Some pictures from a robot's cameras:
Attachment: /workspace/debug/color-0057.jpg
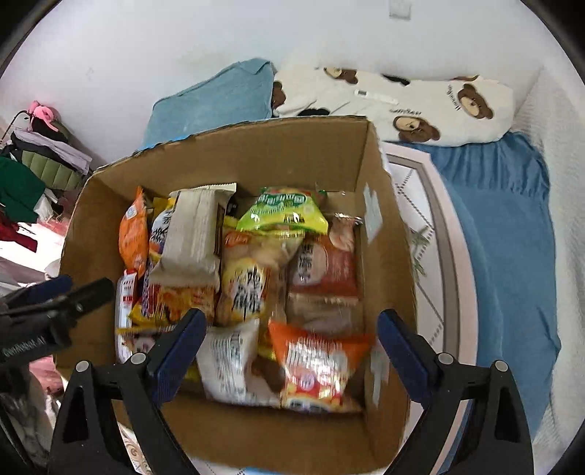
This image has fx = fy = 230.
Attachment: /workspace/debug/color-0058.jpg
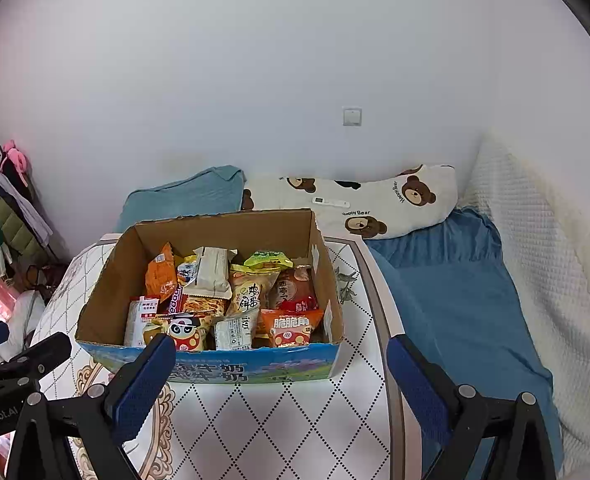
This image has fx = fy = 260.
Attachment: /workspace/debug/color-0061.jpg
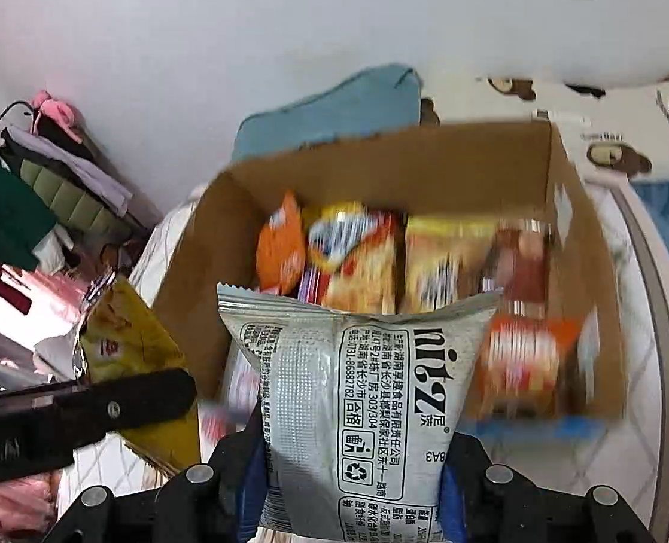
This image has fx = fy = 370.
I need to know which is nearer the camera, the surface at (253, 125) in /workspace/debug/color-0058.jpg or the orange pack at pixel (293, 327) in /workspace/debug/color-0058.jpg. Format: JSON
{"answer": "orange pack at pixel (293, 327) in /workspace/debug/color-0058.jpg"}
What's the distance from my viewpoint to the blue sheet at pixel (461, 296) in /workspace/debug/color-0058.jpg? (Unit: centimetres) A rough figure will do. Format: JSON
{"answer_cm": 76}
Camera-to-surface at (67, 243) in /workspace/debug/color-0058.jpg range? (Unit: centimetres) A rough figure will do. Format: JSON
{"answer_cm": 143}
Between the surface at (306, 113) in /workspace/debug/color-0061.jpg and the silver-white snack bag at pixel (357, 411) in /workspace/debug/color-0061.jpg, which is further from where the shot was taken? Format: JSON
{"answer": "surface at (306, 113) in /workspace/debug/color-0061.jpg"}
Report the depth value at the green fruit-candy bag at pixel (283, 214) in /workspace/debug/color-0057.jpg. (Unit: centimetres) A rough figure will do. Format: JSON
{"answer_cm": 19}
